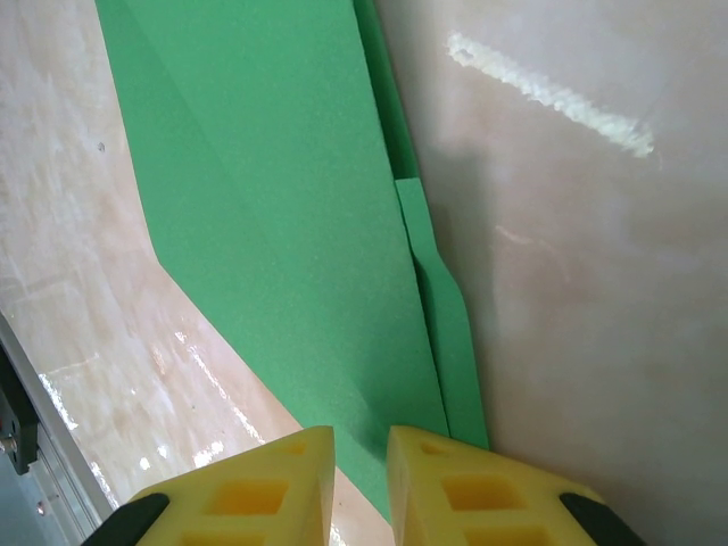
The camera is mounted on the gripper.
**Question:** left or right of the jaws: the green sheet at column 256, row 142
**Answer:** left

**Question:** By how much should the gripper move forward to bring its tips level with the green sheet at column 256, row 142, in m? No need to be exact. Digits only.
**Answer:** 0.03

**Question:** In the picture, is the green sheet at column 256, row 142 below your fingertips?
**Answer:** no

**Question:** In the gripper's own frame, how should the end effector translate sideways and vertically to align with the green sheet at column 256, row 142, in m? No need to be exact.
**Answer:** left by 0.02, then up by 0.06

